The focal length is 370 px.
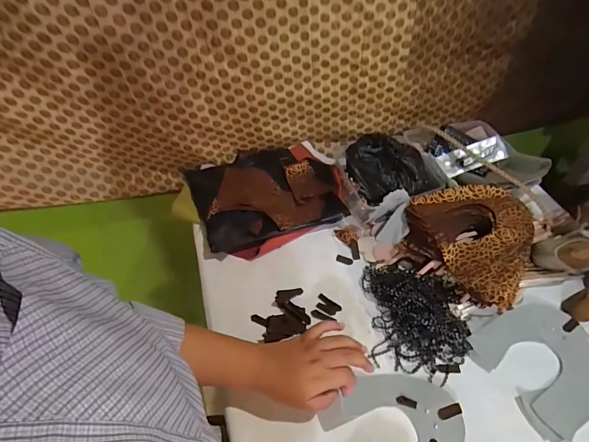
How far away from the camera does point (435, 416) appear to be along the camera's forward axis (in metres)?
0.458

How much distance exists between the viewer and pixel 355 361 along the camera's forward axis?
41.8 cm

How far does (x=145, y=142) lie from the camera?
2.230ft

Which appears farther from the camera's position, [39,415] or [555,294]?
[555,294]

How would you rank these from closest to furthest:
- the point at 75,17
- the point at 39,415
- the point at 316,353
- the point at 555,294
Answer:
the point at 39,415 → the point at 316,353 → the point at 75,17 → the point at 555,294

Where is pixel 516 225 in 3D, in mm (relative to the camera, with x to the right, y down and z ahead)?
(340, 6, 566)

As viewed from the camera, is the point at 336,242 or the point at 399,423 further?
the point at 336,242

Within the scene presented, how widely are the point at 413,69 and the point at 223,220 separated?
17.40 inches

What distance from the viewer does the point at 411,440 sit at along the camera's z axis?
44.1cm

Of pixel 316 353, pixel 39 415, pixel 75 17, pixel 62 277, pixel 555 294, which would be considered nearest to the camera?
pixel 39 415

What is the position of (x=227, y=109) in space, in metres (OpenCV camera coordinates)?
(-0.119, -0.200, 0.663)

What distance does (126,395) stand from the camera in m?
0.199

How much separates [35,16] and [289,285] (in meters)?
0.506

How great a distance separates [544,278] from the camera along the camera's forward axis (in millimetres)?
592

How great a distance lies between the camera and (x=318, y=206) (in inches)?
25.81

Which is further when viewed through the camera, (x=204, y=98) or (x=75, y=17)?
(x=204, y=98)

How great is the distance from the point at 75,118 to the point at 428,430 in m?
0.700

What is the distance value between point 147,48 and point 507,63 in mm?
664

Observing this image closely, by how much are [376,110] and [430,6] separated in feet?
0.681

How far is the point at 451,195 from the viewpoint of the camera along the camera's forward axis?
0.610 meters

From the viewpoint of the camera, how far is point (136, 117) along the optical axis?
2.063 feet

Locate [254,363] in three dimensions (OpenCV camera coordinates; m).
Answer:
(-0.045, 0.161, 0.416)

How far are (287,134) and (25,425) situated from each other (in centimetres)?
66.5
